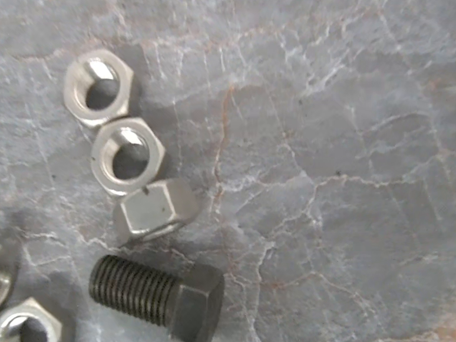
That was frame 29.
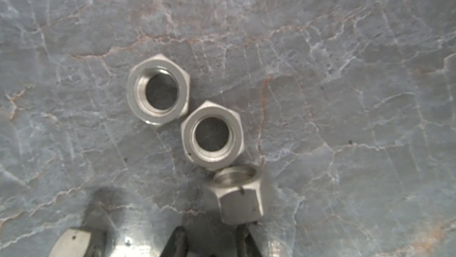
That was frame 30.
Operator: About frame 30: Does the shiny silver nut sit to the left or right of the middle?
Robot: Left
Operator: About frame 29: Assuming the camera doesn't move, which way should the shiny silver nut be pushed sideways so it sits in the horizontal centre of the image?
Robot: Right
